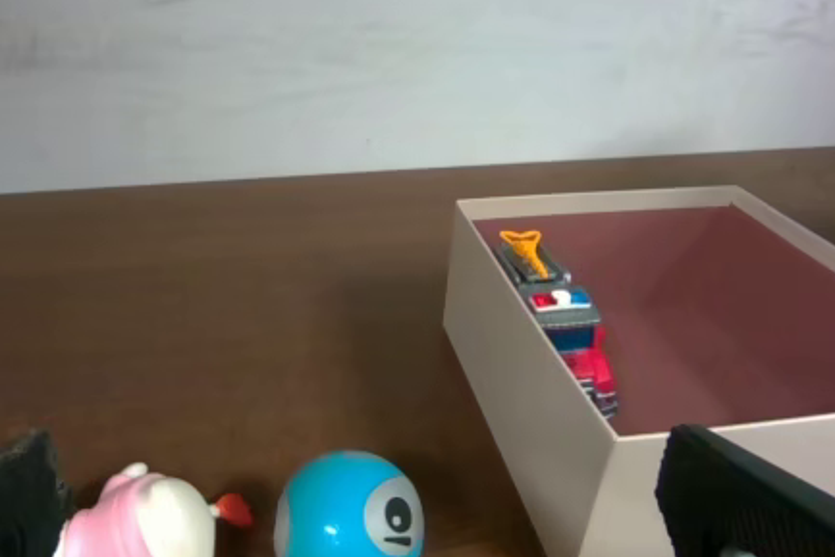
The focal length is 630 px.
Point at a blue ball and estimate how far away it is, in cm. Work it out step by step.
Pixel: (351, 527)
Opposite edges: (276, 518), (423, 518)
Size in pixels = 423 − 276 = 147 px
True size ≈ 5.5 cm
Depth = focal length × true size / size in pixels = 630 × 5.5 / 147 = 23.6 cm
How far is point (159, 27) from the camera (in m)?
0.541
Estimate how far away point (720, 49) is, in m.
0.663
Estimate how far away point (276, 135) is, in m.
0.610
